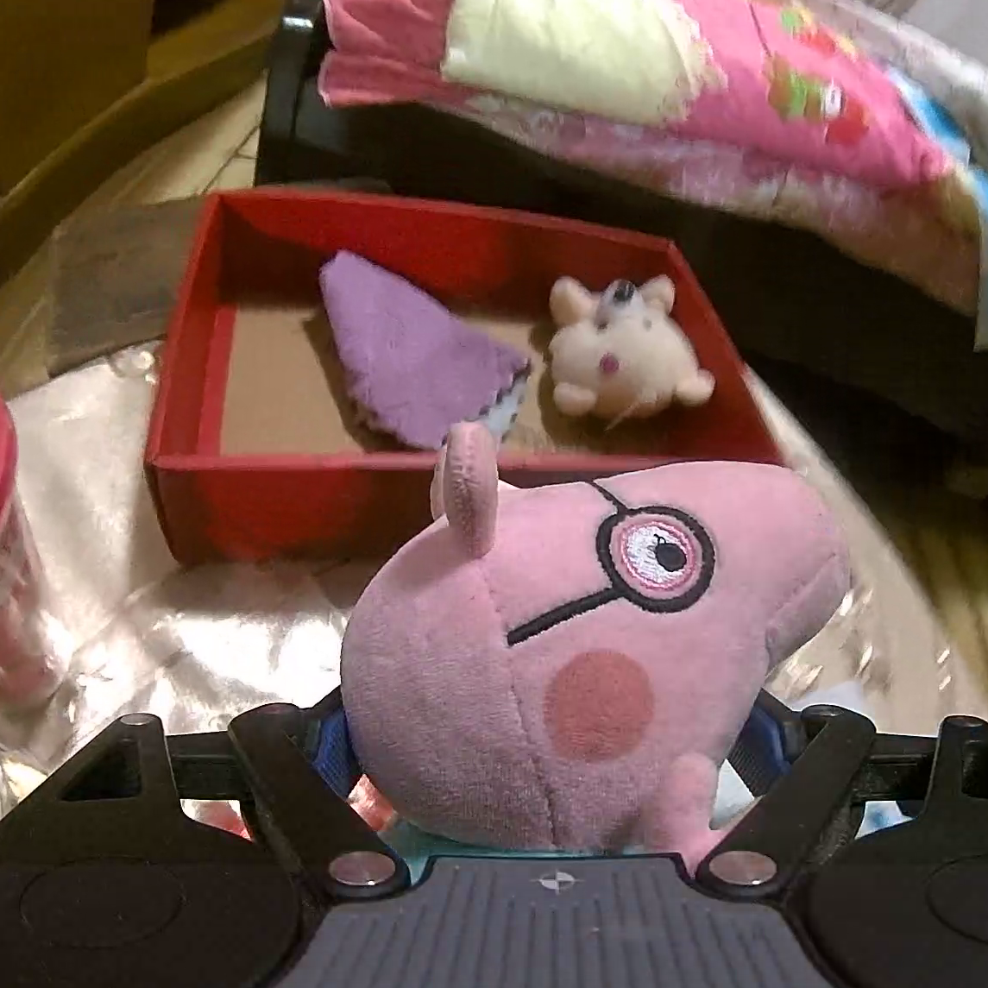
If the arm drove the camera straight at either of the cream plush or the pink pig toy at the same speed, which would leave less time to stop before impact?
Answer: The pink pig toy
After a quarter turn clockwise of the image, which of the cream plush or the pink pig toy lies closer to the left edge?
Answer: The pink pig toy
